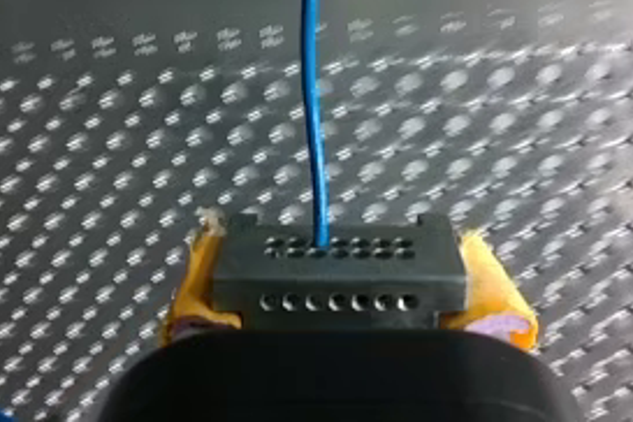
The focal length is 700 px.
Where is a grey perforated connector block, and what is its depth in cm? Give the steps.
Pixel: (376, 281)
Edges: (214, 272), (464, 272)
Size in pixels = 464 − 214 = 250 px
Physical size ≈ 4.0 cm
Distance = focal length × physical size / size in pixels = 700 × 4.0 / 250 = 11.2 cm
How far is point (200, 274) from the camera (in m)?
0.117
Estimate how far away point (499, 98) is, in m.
0.304
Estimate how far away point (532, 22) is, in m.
0.294
